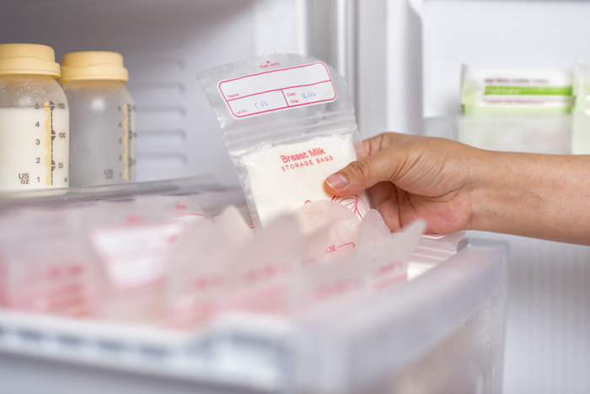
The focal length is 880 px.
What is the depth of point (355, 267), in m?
0.468
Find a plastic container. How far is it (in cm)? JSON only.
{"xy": [99, 119], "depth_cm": 69.3}
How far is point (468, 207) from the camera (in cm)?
75.8
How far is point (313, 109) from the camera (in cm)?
67.3
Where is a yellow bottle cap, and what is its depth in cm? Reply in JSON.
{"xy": [93, 67], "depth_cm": 68.3}
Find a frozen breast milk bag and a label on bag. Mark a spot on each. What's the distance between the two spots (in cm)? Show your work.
Frozen breast milk bag: pixel (285, 130), depth: about 65.8 cm
Label on bag: pixel (278, 89), depth: about 66.2 cm
Offset in the image plane: about 3.1 cm
Depth offset = 66.2 - 65.8 = 0.4 cm
Straight-line distance = sqrt(offset in the image plane^2 + depth offset^2) = sqrt(3.1^2 + 0.4^2) = 3.1 cm
